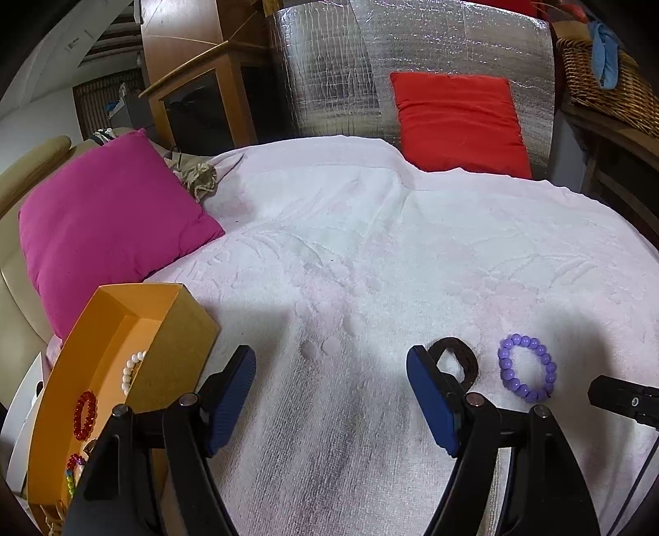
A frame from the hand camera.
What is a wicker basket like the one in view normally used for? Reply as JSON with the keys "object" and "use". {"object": "wicker basket", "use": "holding or carrying things"}
For this photo, is the orange box located at (120, 325) or the red pillow located at (459, 121) closer to the camera? the orange box
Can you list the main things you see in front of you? Cushions, an open box, beaded bracelets, a black ring-shaped item, a wicker basket, a white cloth
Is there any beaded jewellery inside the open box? Yes, there is.
How far off is the surface at (150, 146) from whoever took this picture? (in centimetres) Roughly is fine. 39 cm
